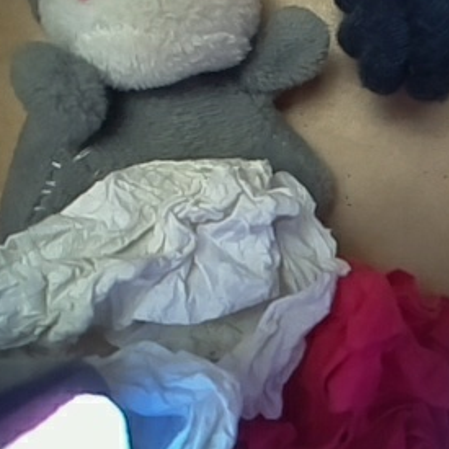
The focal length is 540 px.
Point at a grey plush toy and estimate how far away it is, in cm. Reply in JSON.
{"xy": [159, 64], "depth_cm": 7.6}
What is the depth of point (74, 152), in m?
0.079
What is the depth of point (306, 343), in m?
0.080
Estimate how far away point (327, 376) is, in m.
0.078
